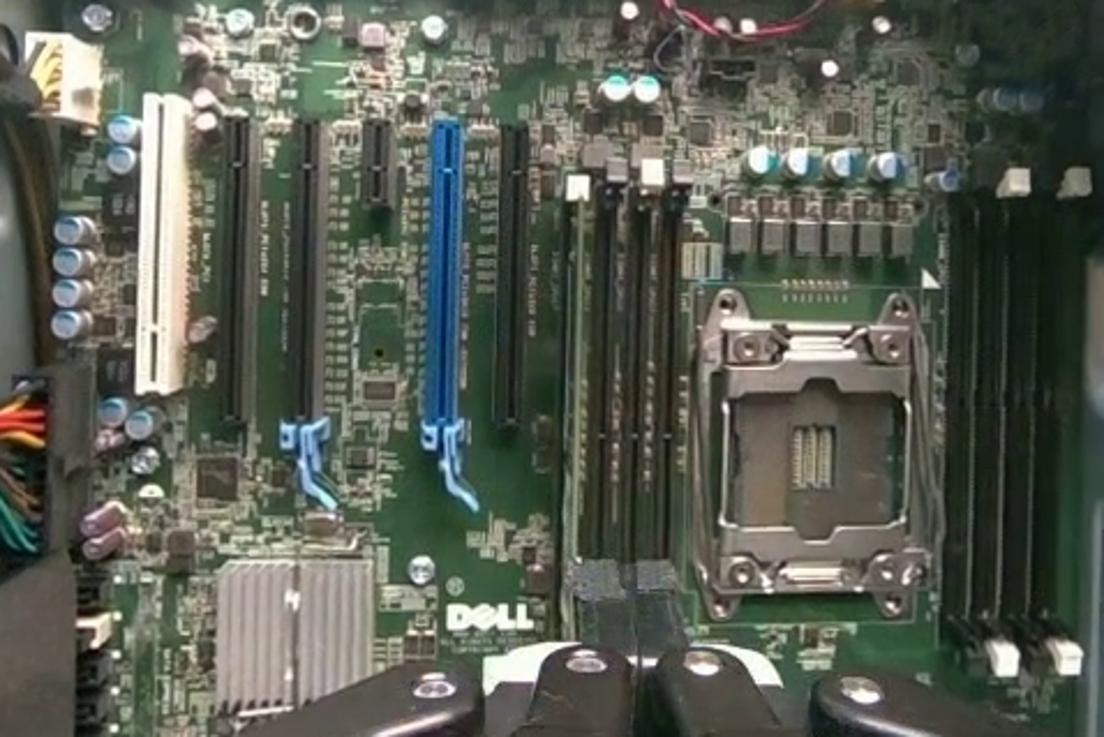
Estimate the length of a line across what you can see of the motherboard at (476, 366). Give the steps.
Actual size ≈ 28.5 cm
Edge pixels: (98, 383), (1016, 342)
Size in the image = sqrt((1016 - 98)^2 + (383 - 342)^2) = 919 px
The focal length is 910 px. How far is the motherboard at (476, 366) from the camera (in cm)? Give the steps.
Distance from the camera = focal length * actual size / size in the image = 910 * 28.5 / 919 = 28.2 cm
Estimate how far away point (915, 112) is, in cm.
29.3
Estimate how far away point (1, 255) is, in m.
0.254
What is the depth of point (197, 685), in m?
0.272
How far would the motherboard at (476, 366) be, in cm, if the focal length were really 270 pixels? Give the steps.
Distance from the camera = focal length * actual size / size in the image = 270 * 28.5 / 919 = 8.4 cm
